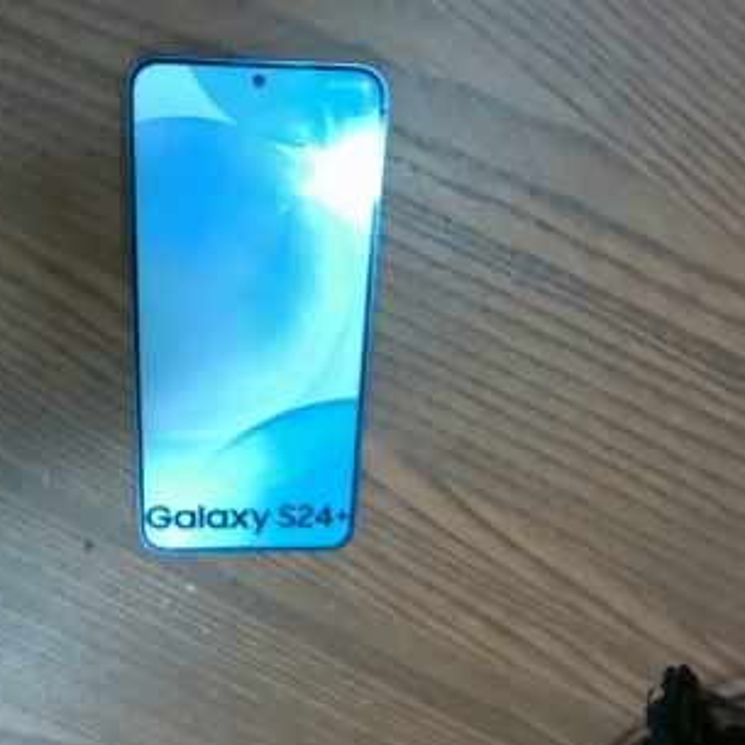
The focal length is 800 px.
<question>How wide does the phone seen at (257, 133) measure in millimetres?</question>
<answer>75</answer>
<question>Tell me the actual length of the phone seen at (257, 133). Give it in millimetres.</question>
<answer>157</answer>
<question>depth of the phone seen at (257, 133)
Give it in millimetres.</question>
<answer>232</answer>
